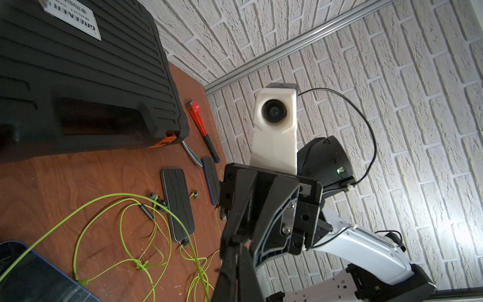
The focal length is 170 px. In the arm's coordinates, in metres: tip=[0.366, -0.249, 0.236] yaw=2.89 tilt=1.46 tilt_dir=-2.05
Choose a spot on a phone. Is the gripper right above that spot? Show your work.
Phone: at (173, 179)
Spot straight below the gripper: (35, 294)
Gap right in the image: about 0.107 m
Gap up in the image: about 0.217 m
Image right, in the arm's axes = (cos(yaw), sin(yaw)) = (cos(2.89), sin(2.89)) = (-0.969, 0.249)
Image up, in the arm's axes = (-sin(yaw), cos(yaw)) = (-0.249, -0.969)
Move = gap right * image right + gap up * image up = 0.107 * (-0.969, 0.249) + 0.217 * (-0.249, -0.969) = (-0.158, -0.184) m
Goal = tip + move = (0.366, -0.249) + (-0.158, -0.184) = (0.208, -0.433) m
Distance to move = sqrt((-0.158)^2 + (-0.184)^2) = 0.243 m
Lined up (within 0.02 m)? 0.243 >= 0.02, so no
